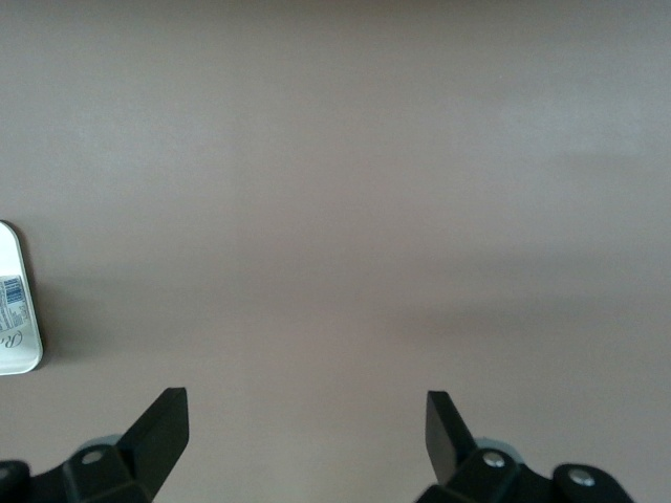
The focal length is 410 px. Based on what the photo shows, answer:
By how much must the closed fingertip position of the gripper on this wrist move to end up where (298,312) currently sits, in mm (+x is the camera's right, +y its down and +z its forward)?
(-46, 25, 413)

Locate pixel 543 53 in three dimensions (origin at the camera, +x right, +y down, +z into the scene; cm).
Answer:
(26.8, -26.0, 52.5)

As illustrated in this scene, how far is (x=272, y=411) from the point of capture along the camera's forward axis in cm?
60.2

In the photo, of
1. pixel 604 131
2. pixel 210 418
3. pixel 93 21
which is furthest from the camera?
pixel 210 418

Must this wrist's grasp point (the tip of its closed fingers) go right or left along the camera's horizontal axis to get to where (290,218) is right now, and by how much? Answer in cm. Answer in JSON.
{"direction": "left", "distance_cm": 5.4}

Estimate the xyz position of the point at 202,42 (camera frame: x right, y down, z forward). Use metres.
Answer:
(-0.173, -0.269, 0.514)

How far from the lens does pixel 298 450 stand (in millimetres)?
614

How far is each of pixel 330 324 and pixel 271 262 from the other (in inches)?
4.82

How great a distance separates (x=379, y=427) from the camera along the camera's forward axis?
0.610 metres

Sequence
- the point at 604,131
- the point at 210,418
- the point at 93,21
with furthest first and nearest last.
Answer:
the point at 210,418 > the point at 604,131 > the point at 93,21

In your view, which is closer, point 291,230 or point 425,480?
point 291,230

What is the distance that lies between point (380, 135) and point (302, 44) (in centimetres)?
15.2

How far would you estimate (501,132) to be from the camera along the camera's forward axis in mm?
541

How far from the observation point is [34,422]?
23.48 inches

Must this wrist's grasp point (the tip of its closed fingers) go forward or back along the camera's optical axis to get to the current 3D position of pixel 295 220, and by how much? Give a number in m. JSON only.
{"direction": "forward", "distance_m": 0.391}

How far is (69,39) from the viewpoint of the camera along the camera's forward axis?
50.9cm

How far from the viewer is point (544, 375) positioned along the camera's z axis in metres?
0.601

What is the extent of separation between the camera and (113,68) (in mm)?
516

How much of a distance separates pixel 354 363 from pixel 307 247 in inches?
7.20

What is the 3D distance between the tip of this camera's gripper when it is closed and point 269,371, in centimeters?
45.1

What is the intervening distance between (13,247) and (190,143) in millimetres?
281

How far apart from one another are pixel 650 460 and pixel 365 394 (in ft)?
1.510

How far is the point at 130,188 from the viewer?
1.779ft

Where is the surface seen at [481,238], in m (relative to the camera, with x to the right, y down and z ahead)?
(0.200, -0.020, 0.564)

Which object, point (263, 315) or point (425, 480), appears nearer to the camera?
point (263, 315)

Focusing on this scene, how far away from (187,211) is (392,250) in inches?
11.26
